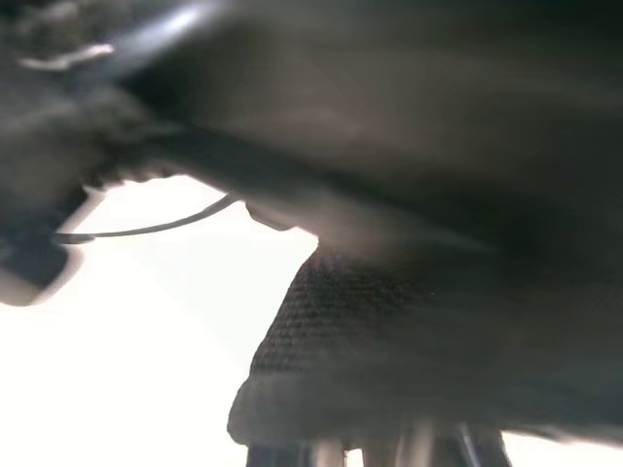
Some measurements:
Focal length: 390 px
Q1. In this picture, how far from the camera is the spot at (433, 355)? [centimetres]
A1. approx. 7.5 cm

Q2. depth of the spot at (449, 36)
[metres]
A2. approx. 0.129 m

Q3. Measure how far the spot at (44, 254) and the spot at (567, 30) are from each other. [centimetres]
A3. approx. 15.4 cm

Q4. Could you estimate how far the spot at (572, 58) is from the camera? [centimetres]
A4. approx. 9.1 cm

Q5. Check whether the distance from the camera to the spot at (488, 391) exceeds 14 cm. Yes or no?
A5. no

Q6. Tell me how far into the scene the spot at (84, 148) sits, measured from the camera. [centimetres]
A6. approx. 14.1 cm

